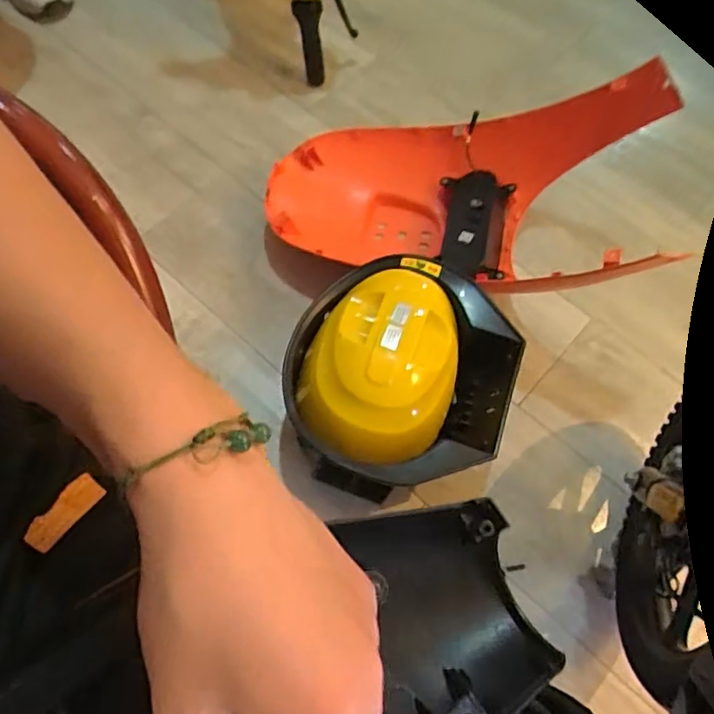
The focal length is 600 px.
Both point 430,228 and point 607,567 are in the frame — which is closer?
point 607,567

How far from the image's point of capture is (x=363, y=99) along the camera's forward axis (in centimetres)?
108.2

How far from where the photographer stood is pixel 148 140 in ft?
3.48

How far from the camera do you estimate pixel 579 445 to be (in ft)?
2.77

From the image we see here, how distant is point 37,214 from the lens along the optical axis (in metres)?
0.24

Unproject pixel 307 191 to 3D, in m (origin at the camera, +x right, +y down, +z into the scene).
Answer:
(-0.076, -0.258, 0.936)

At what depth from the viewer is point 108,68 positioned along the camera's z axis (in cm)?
107.4

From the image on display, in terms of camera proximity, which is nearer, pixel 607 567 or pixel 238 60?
pixel 607 567

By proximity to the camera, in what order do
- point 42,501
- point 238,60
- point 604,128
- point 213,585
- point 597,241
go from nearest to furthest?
point 213,585 → point 42,501 → point 604,128 → point 597,241 → point 238,60

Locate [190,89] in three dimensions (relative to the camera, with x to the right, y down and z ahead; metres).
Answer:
(-0.298, -0.479, 1.076)

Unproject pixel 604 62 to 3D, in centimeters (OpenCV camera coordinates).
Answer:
(49.8, -59.1, 120.6)

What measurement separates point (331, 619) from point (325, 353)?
22.54 inches

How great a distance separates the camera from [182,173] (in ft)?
3.31

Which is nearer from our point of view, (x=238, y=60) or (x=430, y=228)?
(x=430, y=228)

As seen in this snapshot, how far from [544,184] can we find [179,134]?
0.62 metres

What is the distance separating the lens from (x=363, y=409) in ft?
2.41

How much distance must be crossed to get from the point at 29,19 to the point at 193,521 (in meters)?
1.26

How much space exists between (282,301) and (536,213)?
1.406ft

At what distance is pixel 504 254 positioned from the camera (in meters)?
0.97

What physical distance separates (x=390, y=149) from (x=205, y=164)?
313mm

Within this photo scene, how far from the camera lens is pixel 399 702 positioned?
267 millimetres

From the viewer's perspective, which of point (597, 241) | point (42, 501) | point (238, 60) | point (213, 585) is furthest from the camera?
point (238, 60)

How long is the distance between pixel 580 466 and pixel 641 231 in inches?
15.57
